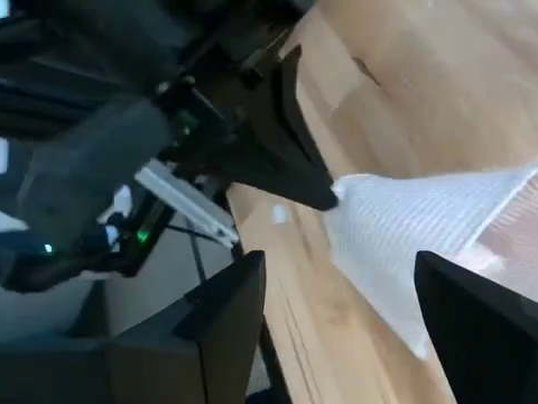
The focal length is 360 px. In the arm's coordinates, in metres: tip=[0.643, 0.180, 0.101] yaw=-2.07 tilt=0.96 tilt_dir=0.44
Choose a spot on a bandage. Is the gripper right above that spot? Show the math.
Bandage: at (504, 247)
Going straight down, the gripper lands at: (489, 262)
Offset right in the picture ≈ 0.006 m
Offset up in the picture ≈ 0.007 m
Picture right, in the arm's axes = (cos(yaw), sin(yaw)) = (cos(-2.07), sin(-2.07)) = (-0.479, -0.878)
Picture up, in the arm's axes = (-sin(yaw), cos(yaw)) = (0.878, -0.479)
Move = offset right · picture right + offset up · picture up = 0.006 · (-0.479, -0.878) + 0.007 · (0.878, -0.479) = (0.003, -0.009) m
Goal = tip + move = (0.643, 0.180) + (0.003, -0.009) = (0.646, 0.171) m
Distance to move = √(0.003² + (-0.009)²) = 0.009 m
Lined up (within 0.02 m)? 0.009 < 0.02, so yes
